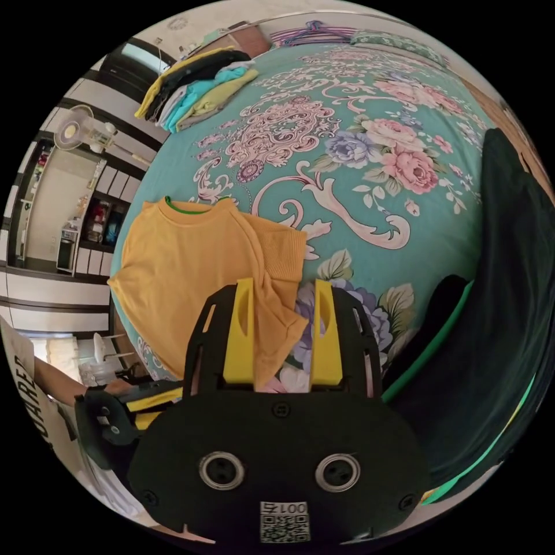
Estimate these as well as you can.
the spot at pixel (144, 267) vs the spot at pixel (344, 170) depth delta (inches) ... 5.0
the spot at pixel (166, 288) vs the spot at pixel (357, 189) depth delta (inches) ... 3.8
the spot at pixel (254, 251) vs the spot at pixel (392, 244) depth delta (inches) ... 1.8
depth reading for the spot at pixel (272, 341) (inches) ... 6.8
